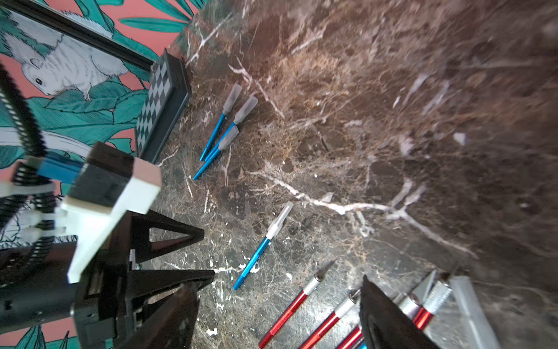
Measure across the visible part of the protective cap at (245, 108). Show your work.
Real size ≈ 4.7 cm
Edges: (234, 123), (255, 97)
Size in the image = √((255 - 234)² + (123 - 97)²) = 33 px
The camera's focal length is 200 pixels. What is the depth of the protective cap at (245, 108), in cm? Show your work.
Depth = focal length · real size / size in the image = 200 · 4.7 / 33 = 28.5 cm
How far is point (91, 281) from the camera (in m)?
0.14
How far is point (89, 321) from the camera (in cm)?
13.3
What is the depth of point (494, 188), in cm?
11.9
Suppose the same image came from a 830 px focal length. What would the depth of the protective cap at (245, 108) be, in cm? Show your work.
Depth = focal length · real size / size in the image = 830 · 4.7 / 33 = 118.2 cm
